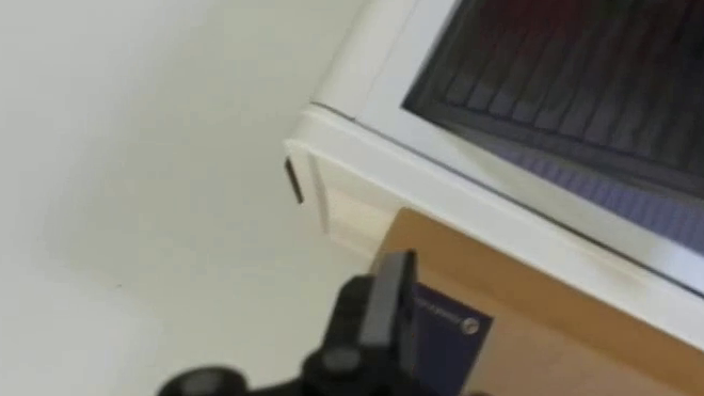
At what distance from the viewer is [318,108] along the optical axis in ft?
1.188

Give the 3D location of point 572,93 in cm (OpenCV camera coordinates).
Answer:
(10.6, -5.1, 36.6)

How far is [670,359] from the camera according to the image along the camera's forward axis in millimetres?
385

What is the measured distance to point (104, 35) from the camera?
65.9cm

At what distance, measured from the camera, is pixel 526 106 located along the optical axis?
36.3 centimetres

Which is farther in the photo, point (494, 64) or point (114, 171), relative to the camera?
point (114, 171)

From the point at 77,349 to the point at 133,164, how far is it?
0.141m

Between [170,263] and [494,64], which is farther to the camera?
[170,263]

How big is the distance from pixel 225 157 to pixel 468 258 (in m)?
0.293

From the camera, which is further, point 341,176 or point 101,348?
point 101,348

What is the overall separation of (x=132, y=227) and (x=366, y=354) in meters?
0.528

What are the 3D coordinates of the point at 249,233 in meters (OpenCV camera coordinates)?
(-0.075, 0.026, 0.607)

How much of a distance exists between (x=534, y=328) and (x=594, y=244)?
0.071m

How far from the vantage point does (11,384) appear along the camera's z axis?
2.020ft

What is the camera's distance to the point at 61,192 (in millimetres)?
633

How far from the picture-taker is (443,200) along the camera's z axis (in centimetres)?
35.4

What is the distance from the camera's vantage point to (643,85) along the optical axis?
0.367 m

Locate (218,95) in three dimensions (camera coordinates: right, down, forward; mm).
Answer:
(-101, -80, 632)

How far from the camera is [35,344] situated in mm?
618

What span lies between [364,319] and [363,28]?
0.846 feet

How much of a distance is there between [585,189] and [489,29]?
0.090 meters
